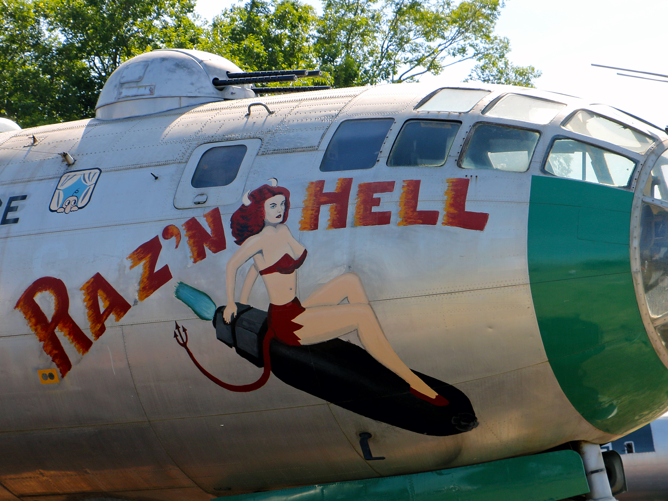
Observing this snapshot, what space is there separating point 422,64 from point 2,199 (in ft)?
64.7

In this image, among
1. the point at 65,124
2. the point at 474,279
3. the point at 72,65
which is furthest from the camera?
the point at 72,65

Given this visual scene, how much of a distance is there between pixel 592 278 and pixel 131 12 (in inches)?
646

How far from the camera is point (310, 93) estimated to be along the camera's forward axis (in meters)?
8.56

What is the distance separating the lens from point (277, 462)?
25.2 ft

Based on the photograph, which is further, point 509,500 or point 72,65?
point 72,65

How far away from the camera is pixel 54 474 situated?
8.29 m

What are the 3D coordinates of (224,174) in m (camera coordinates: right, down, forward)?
(-0.88, -0.61, 7.82)

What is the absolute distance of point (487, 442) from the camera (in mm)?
7226

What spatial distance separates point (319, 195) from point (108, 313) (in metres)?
1.93

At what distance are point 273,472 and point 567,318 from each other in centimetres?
268

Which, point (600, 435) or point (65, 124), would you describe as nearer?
point (600, 435)

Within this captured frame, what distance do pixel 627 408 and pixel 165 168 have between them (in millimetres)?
4127

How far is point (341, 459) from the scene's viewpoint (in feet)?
24.7

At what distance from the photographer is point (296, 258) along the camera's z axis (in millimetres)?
7214

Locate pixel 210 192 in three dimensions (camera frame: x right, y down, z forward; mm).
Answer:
(-990, -467, 7748)

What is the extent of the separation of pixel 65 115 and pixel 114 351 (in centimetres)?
1395

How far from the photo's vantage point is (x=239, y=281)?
289 inches

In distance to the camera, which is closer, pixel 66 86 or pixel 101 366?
pixel 101 366

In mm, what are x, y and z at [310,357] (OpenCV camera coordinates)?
(-172, 795, 7168)

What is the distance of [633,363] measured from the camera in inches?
272

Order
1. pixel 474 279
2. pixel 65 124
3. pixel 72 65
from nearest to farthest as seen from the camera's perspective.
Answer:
pixel 474 279
pixel 65 124
pixel 72 65

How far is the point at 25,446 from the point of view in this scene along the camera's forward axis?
8116mm
